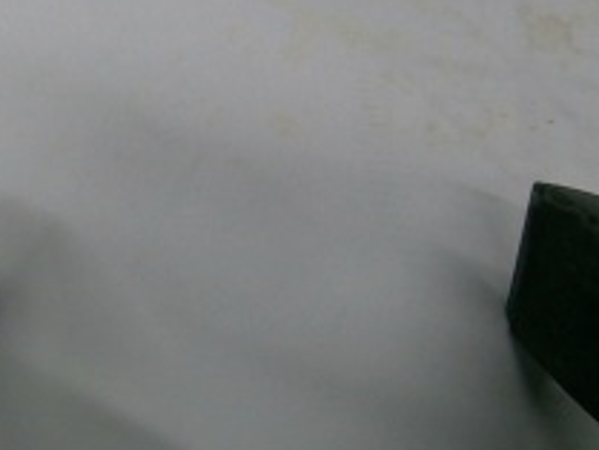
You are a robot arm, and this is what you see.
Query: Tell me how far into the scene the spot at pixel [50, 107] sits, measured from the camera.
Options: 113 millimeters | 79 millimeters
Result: 113 millimeters
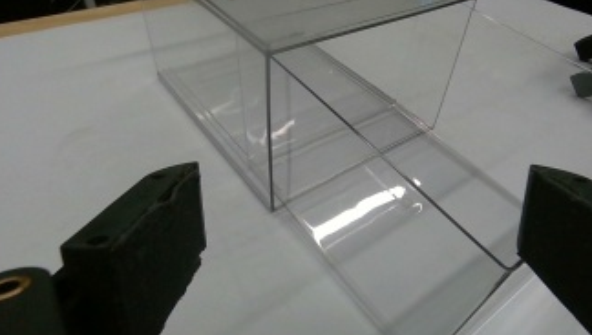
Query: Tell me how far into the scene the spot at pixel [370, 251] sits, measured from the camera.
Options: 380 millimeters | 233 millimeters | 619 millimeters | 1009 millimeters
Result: 233 millimeters
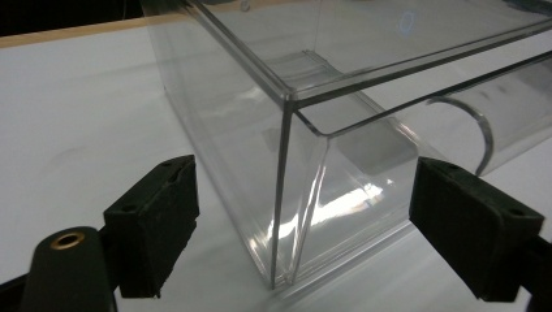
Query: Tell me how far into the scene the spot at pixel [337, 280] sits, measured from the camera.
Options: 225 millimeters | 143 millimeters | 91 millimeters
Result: 143 millimeters
